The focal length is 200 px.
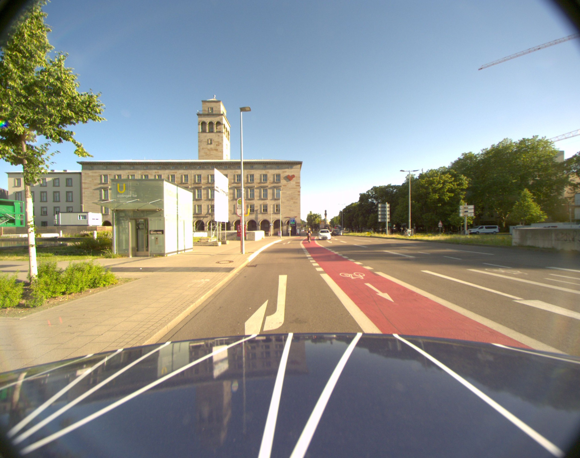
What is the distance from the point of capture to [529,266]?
25.3ft

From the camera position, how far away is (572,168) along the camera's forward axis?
48.8 m

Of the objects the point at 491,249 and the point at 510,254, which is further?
the point at 491,249

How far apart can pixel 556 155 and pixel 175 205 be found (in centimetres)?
10095

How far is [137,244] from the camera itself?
38.6 ft

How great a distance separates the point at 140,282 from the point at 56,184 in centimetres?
8221

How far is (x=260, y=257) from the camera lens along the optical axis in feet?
40.3

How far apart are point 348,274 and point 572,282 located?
5.87 m

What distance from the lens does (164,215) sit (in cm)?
1108

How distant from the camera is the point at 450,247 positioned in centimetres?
1449

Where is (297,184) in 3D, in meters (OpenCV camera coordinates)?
(1.64, -12.78, 55.81)

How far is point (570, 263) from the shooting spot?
26.5 feet

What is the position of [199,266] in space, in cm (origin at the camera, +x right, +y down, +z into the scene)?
(-398, 153, 889)

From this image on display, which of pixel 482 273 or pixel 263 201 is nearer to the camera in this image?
pixel 482 273

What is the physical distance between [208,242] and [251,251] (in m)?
6.60

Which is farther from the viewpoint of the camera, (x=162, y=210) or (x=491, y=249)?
(x=491, y=249)

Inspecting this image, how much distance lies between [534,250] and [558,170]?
2639 inches

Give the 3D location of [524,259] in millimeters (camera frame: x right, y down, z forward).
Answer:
(10394, 1278, 9083)

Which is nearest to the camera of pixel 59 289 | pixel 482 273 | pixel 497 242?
pixel 59 289

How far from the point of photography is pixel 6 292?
3.85 metres

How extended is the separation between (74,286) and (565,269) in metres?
14.7

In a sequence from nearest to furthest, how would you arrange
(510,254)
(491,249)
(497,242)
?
(510,254)
(491,249)
(497,242)

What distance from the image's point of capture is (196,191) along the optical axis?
55183mm
